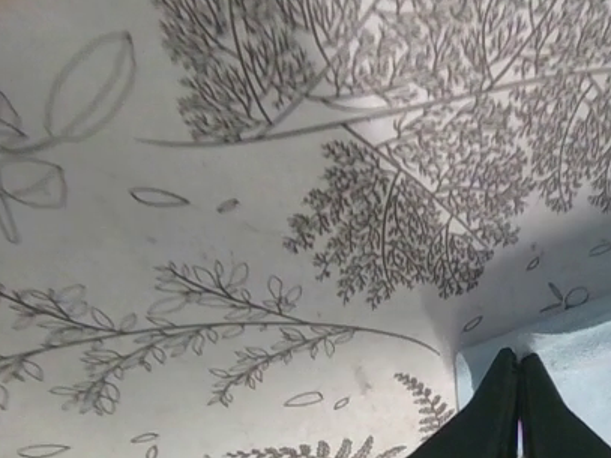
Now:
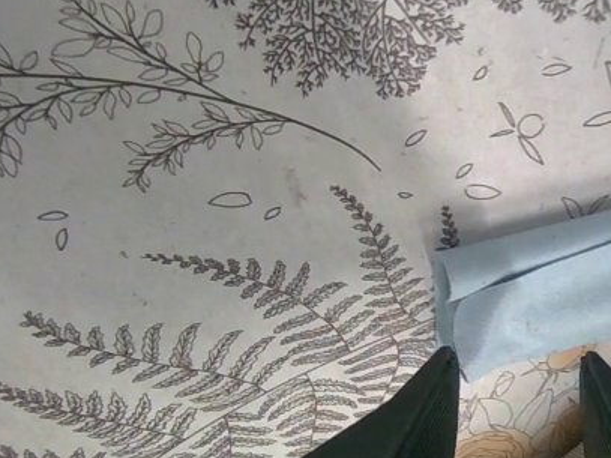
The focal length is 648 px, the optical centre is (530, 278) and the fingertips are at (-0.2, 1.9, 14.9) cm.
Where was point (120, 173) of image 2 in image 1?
[206, 395]
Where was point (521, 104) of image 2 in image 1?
[569, 281]
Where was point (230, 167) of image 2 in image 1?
[304, 374]
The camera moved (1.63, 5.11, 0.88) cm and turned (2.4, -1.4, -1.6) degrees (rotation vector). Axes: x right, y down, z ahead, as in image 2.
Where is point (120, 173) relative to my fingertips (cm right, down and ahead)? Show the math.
Match in image 1: (206, 395)
Lens distortion: small
With the camera's turn undone = (206, 395) rotated by (-2.4, 1.4, 1.6) degrees = (220, 413)
Parallax in y = 413 - 173 = 240 px
Pixels from centre = 413 - 278 = 135 px
Depth = (focal length * move down - pixels from centre * move ahead) / parallax = (648 * 5.11 - 135 * 0.88) / 240 = (3311.28 - 118.8) / 240 = 3192.48 / 240 = 13.3 cm
Right of the camera = (x - centre x) * depth / focal length = (120 - 530) * 13.3 / 648 = -8.4 cm
Down from the camera = (y - centre y) * depth / focal length = (173 - 278) * 13.3 / 648 = -2.2 cm
Offset = (right, down, depth) - fingertips = (-8.4, -2.2, 13.3) - (-0.2, 1.9, 14.9) = (-8.2, -4.1, -1.6) cm
Is that point where the fingertips would close? no
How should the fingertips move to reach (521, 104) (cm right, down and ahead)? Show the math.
Match in image 1: (569, 281)
Lens distortion: small
With the camera's turn undone = (569, 281) rotated by (-2.4, 1.4, 1.6) degrees = (584, 310)
Parallax in y = 310 - 104 = 206 px
Pixels from centre = 310 - 278 = 32 px
Depth = (focal length * move down - pixels from centre * move ahead) / parallax = (648 * 5.11 - 32 * 0.88) / 206 = (3311.28 - 28.16) / 206 = 3283.12 / 206 = 15.9 cm
Right of the camera = (x - centre x) * depth / focal length = (521 - 530) * 15.9 / 648 = -0.2 cm
Down from the camera = (y - centre y) * depth / focal length = (104 - 278) * 15.9 / 648 = -4.3 cm
Offset = (right, down, depth) - fingertips = (-0.2, -4.3, 15.9) - (-0.2, 1.9, 14.9) = (0.0, -6.2, 1.0) cm
Is that point where the fingertips would close? no
